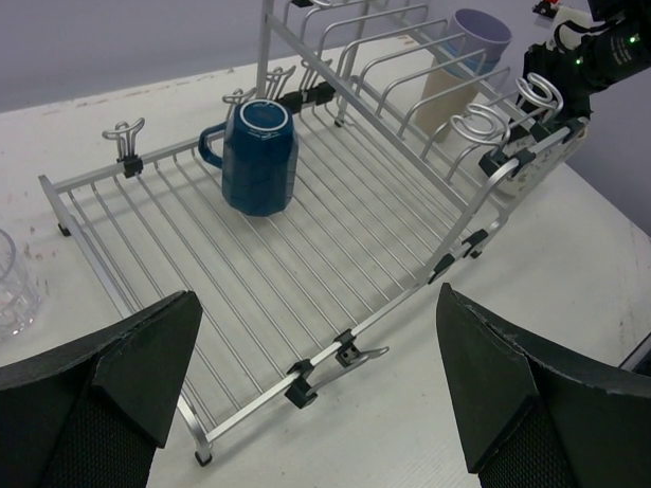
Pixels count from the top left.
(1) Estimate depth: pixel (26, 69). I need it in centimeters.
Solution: 56.2 cm
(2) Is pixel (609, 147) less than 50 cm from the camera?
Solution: no
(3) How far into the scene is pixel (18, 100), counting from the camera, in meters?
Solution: 0.583 m
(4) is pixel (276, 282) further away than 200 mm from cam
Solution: yes
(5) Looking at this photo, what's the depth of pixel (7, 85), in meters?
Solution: 0.564 m
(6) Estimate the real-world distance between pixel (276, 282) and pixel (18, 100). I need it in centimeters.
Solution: 45.7 cm
